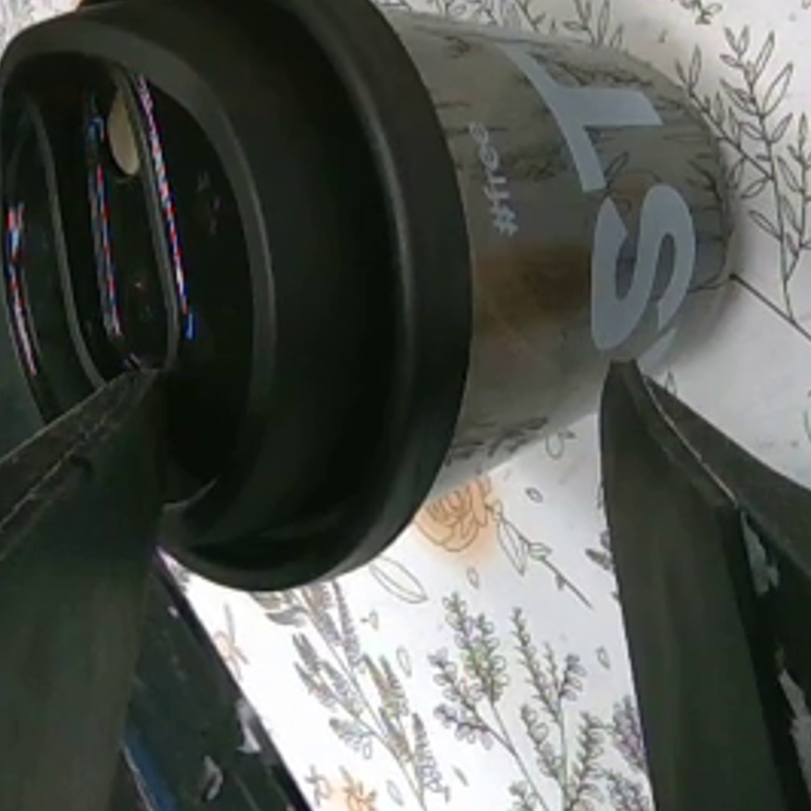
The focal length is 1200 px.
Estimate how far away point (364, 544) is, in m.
0.144
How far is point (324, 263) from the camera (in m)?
0.134
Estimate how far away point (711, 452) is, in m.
0.115
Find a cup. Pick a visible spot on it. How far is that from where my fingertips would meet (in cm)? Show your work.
Where the fingertips would meet: pixel (386, 399), depth ≈ 14.9 cm
Cup: pixel (385, 233), depth ≈ 13.8 cm
Ahead = object depth − fingertip depth = 13.8 − 14.9 = -1.1 cm
Right of the fingertips ≈ 0.0 cm
Down from the fingertips ≈ -2.0 cm
Total distance = √(ahead² + right² + down²) = √((-1.1)² + 0.0² + (-2.0)²) = 2.3 cm
